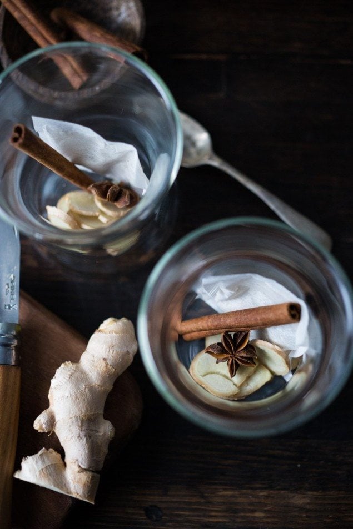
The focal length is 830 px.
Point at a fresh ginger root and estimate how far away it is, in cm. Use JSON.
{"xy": [80, 414], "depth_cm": 45.9}
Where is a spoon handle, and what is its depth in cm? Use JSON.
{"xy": [275, 204], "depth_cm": 50.9}
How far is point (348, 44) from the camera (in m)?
0.539
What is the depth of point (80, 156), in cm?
49.0
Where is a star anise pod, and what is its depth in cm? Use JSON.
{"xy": [233, 351], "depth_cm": 46.3}
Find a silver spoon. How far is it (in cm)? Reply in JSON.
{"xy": [208, 156], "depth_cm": 51.7}
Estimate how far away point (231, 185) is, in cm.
52.2
